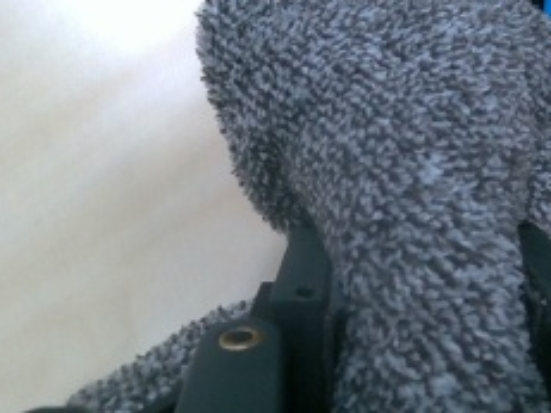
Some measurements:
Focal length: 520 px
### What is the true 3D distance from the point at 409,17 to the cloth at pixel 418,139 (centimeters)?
2.3 centimeters

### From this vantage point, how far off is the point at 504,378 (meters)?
0.062 meters

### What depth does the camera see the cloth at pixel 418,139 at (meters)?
0.077 meters

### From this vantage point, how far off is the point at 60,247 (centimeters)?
18.0 centimeters

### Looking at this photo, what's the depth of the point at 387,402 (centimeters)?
6.4 centimeters

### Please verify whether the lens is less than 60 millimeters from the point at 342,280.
no

